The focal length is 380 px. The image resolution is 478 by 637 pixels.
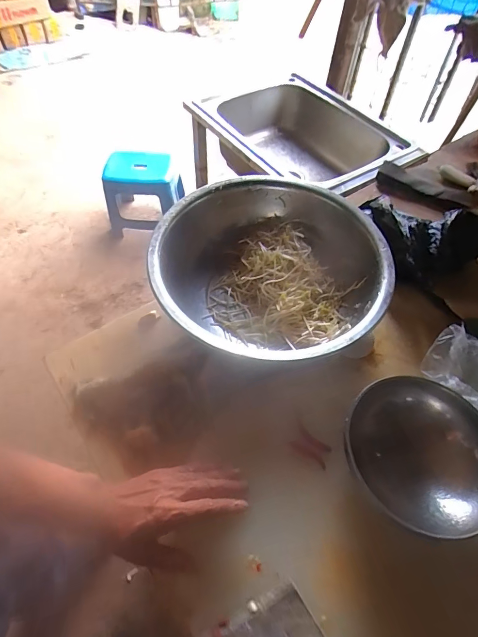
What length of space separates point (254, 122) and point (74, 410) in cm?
132.0

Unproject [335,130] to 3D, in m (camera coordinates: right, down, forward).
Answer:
(0.337, -0.659, 1.320)

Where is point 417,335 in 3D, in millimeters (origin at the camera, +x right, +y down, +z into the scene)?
(302, 28, 638)

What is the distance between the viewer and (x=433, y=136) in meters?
1.145

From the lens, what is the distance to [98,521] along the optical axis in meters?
0.380

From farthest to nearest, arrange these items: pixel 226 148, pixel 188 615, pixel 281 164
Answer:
pixel 281 164 → pixel 226 148 → pixel 188 615

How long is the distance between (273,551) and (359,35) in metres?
1.456

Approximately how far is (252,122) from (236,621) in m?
1.519

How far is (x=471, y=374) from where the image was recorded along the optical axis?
543 mm

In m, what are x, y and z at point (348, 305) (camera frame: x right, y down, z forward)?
(0.182, -0.022, 0.629)

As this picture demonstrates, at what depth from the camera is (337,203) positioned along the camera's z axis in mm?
657

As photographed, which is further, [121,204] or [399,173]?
[121,204]

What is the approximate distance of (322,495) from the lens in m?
0.440

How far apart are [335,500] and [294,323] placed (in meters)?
0.261

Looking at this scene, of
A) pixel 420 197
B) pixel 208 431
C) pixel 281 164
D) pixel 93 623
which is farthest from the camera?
pixel 281 164

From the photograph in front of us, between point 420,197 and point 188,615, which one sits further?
point 420,197

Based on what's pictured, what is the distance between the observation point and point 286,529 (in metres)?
0.422

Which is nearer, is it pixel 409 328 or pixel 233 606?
pixel 233 606

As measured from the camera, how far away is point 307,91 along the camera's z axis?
1.417 meters

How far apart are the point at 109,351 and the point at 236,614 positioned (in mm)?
398

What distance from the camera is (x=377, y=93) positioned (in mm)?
1343

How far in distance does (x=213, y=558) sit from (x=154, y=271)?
0.365 m

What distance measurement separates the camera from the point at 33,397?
1464mm
